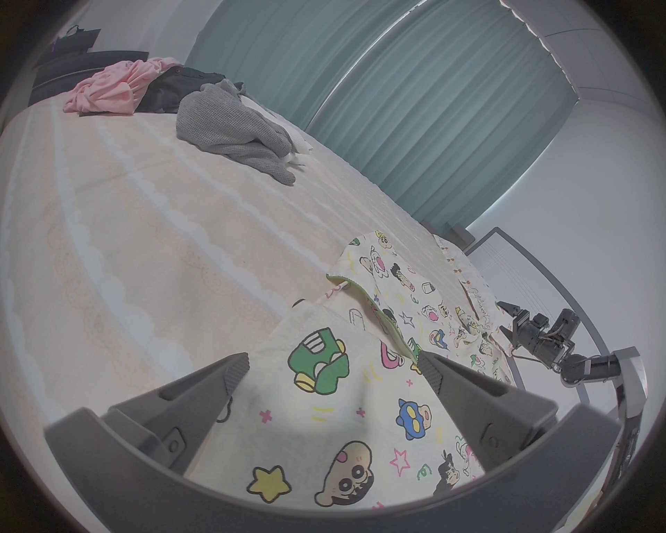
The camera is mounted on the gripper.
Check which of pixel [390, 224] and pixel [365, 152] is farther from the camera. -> Pixel [365, 152]
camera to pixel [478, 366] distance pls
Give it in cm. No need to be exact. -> 27 centimetres
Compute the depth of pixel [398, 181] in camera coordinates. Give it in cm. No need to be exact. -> 133 centimetres
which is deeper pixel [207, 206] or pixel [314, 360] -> Pixel [207, 206]
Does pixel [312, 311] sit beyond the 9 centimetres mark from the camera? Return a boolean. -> True
